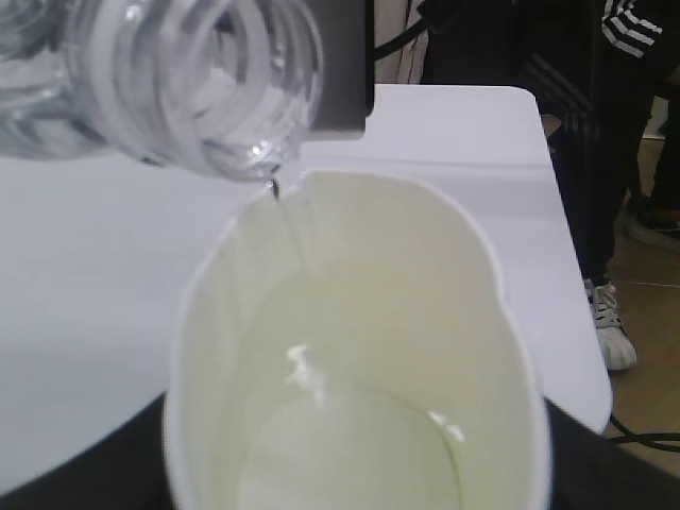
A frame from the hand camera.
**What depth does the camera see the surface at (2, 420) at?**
Roughly 18.9 cm.

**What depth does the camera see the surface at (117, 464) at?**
Roughly 7.1 cm.

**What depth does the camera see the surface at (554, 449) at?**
Roughly 7.4 cm.

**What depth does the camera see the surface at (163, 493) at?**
Roughly 6.5 cm.

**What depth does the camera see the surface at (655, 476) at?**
Roughly 6.7 cm.

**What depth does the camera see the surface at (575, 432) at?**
Roughly 7.8 cm.

